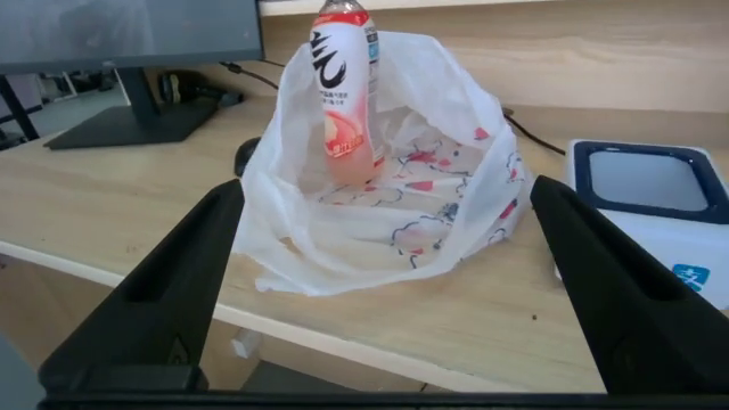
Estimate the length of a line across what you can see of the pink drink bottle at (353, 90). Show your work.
Physical span ≈ 5.8 cm
Opposite edges: (320, 94), (376, 89)
Span in the image = √((376 − 320)² + (94 − 89)²) = 56 px
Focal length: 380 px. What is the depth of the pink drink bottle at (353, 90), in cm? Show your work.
Depth = focal length × physical span / span in the image = 380 × 5.8 / 56 = 39.4 cm
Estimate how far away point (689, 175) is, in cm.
28.9
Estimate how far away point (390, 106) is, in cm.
51.5
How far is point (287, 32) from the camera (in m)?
0.665
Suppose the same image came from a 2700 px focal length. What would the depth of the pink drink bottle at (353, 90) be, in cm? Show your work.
Depth = focal length × physical span / span in the image = 2700 × 5.8 / 56 = 279.6 cm
